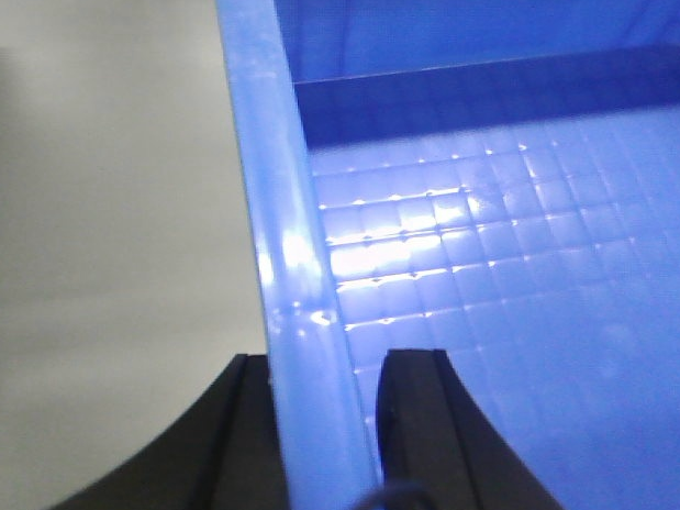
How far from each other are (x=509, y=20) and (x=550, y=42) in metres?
0.035

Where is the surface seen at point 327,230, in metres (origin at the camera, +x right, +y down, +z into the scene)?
(-0.007, -0.013, 0.293)

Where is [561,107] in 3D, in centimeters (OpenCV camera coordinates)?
(13.8, -9.2, 34.1)

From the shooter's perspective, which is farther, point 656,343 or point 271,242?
point 656,343

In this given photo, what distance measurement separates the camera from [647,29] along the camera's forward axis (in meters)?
0.363

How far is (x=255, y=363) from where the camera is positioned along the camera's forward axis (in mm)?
108

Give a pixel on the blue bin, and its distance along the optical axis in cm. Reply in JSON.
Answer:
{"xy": [485, 265], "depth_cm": 28.5}

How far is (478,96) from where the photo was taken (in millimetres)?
338

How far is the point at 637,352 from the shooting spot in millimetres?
284

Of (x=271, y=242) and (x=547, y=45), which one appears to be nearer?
(x=271, y=242)

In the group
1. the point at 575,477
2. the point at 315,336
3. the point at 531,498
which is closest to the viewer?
the point at 531,498

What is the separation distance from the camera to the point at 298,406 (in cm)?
9.9

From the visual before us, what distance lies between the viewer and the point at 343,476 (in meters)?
0.097

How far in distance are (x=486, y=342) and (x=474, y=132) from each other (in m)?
0.123

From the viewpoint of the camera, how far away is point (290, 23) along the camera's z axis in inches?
11.28

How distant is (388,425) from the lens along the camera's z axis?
0.095 meters

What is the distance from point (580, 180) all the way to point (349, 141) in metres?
0.134
